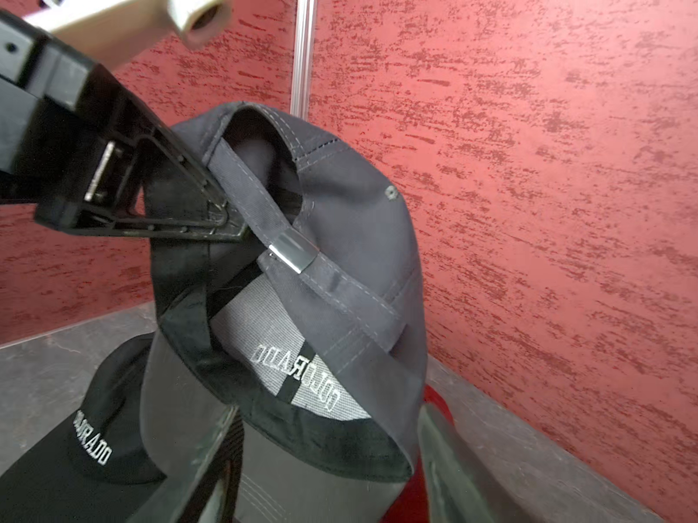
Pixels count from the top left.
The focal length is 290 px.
If I'm looking through this camera, how far away is pixel (523, 58)? A rough figure will do.
43 centimetres.
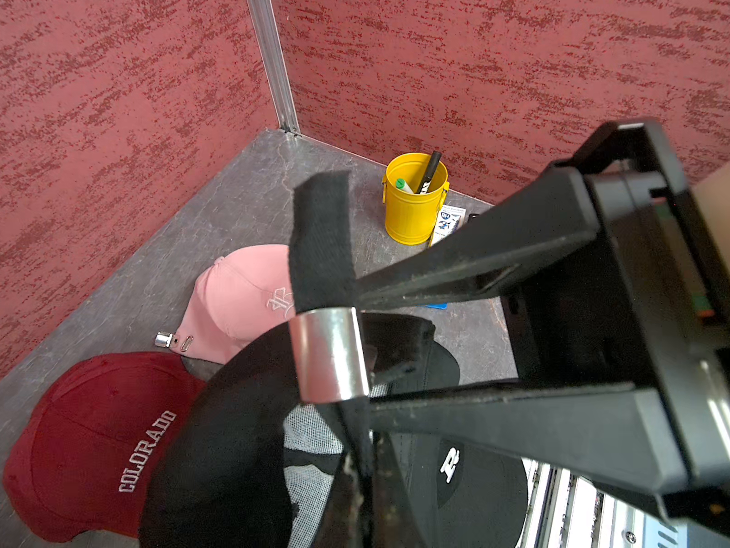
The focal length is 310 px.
If I'm looking through this camera, how far away is pixel (101, 80)? A rough figure will do.
43 centimetres.
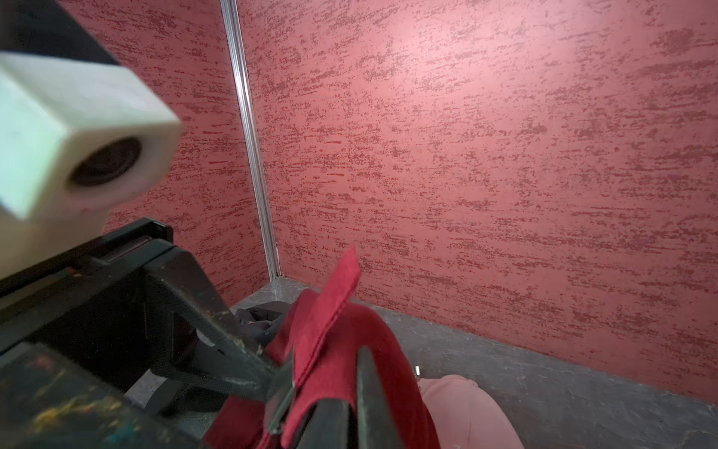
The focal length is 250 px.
If I'm looking through this camera, how far away is pixel (643, 391)? A rough figure will do.
47 centimetres.
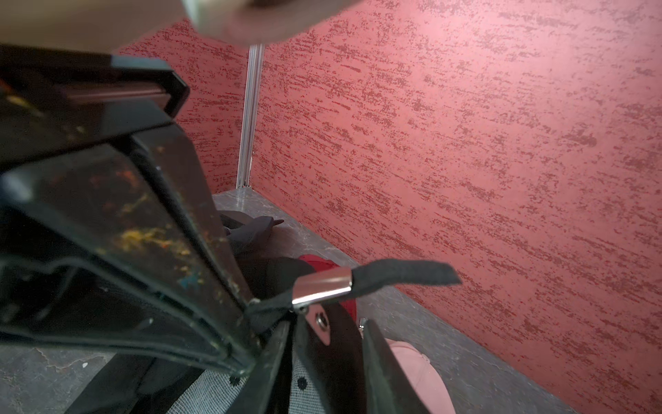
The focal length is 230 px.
If I'm looking through this camera, how far away is pixel (576, 155)? A rough figure will do.
40 centimetres.
